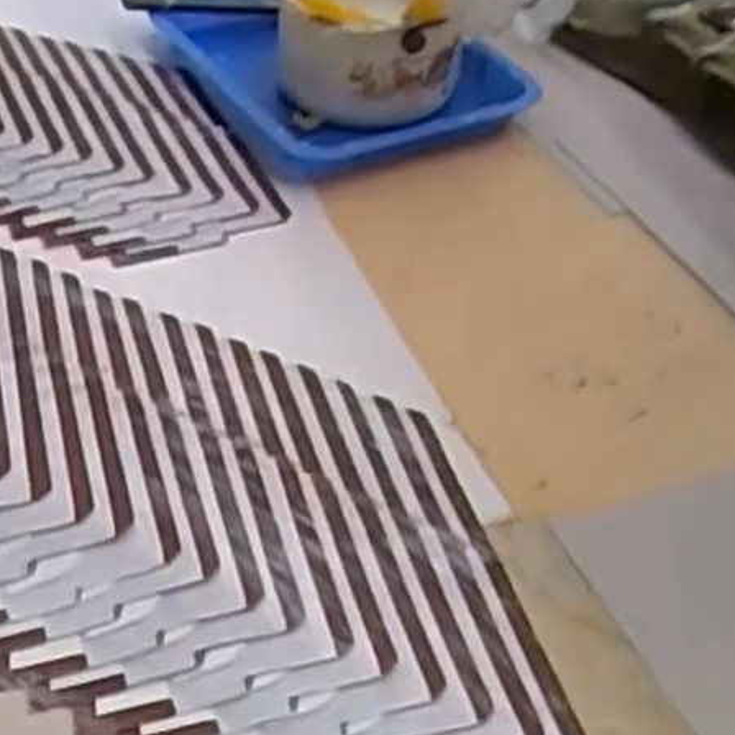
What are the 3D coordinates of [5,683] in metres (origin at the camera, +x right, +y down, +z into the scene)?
(-0.160, 0.139, 0.540)

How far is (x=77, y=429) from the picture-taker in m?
0.652

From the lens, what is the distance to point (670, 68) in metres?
0.892

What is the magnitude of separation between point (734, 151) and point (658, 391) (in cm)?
28.7

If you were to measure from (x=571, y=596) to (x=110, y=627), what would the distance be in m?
0.215

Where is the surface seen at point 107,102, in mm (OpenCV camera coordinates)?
(-200, -204, 923)

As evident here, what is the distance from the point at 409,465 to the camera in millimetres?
659

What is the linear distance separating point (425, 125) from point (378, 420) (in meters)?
0.277

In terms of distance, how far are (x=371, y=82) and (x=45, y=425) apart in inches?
13.83

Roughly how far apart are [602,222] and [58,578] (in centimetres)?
43.3

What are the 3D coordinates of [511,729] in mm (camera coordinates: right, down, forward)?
(61, 154, 534)

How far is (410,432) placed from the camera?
684mm

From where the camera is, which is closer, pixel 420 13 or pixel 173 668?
pixel 173 668

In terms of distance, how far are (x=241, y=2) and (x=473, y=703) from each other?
2.162ft

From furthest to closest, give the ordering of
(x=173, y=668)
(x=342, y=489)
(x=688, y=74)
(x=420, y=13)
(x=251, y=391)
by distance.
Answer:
(x=688, y=74)
(x=420, y=13)
(x=251, y=391)
(x=342, y=489)
(x=173, y=668)

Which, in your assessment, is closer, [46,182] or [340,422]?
[340,422]

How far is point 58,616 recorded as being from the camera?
0.560 meters

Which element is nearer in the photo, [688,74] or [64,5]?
[688,74]

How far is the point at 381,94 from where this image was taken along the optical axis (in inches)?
33.96

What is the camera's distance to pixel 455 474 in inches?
26.06

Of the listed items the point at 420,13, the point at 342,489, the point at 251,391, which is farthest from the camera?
the point at 420,13

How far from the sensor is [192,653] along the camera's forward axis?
1.796ft

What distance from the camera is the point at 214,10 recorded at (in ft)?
3.279
